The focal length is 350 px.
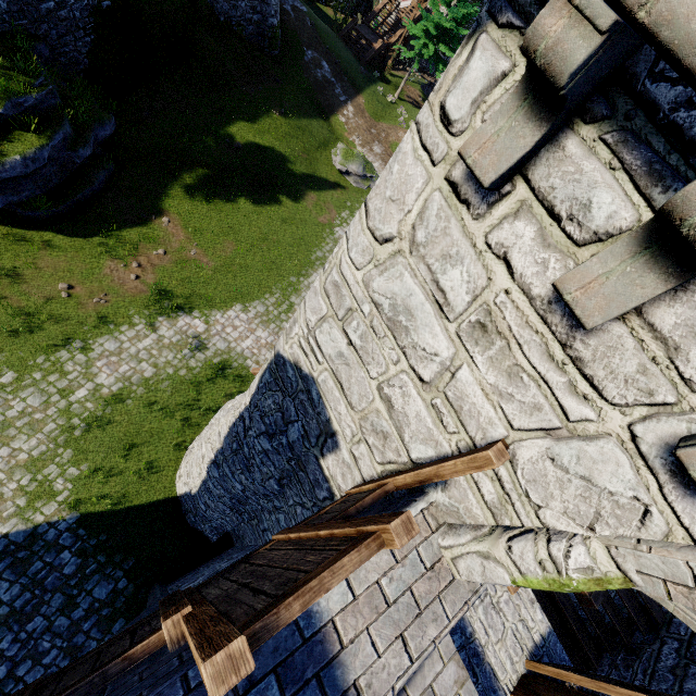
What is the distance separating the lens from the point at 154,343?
45.0ft

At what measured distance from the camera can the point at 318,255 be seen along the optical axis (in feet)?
65.6

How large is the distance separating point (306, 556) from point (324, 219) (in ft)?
70.9

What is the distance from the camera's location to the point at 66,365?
39.5 feet

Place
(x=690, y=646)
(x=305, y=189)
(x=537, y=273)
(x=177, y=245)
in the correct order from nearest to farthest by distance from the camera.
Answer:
(x=537, y=273) < (x=690, y=646) < (x=177, y=245) < (x=305, y=189)

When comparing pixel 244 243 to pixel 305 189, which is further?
pixel 305 189

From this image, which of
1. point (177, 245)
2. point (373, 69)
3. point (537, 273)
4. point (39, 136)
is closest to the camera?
point (537, 273)

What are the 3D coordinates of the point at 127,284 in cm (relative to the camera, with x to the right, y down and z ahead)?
(-903, -261, 1427)

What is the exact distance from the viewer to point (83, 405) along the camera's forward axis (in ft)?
38.5

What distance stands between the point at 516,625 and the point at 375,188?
5.90 m

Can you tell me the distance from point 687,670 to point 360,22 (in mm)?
51000

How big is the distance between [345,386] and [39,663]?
1190 centimetres

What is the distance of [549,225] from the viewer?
2.03 meters

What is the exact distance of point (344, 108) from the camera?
27.8 metres

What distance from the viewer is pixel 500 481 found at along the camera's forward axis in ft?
8.95

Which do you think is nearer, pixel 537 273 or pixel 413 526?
pixel 413 526

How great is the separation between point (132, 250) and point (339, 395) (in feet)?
49.0

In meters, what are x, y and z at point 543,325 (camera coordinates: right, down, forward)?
(1.23, -0.14, 2.19)

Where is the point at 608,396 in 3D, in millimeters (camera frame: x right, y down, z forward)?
(1500, 279, 2004)

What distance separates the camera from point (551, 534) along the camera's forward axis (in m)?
2.43

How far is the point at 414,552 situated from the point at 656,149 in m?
3.19

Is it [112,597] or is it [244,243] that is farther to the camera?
[244,243]

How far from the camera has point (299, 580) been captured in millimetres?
1806
